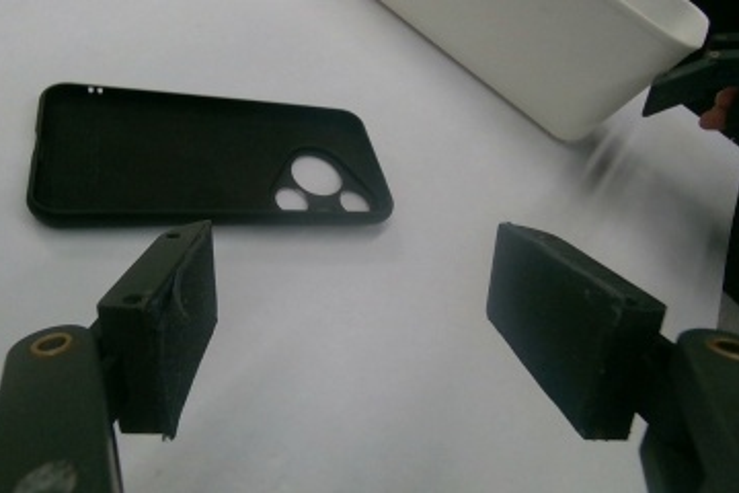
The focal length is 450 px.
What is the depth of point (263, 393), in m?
0.172
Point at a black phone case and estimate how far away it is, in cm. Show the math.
Location: (165, 159)
Opposite edges: (33, 155), (374, 155)
Apparent size = 374 - 33 = 341 px
Real size ~ 17.1 cm
Depth = focal length * real size / apparent size = 450 * 17.1 / 341 = 22.6 cm
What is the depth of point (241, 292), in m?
0.191
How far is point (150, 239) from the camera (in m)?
0.191
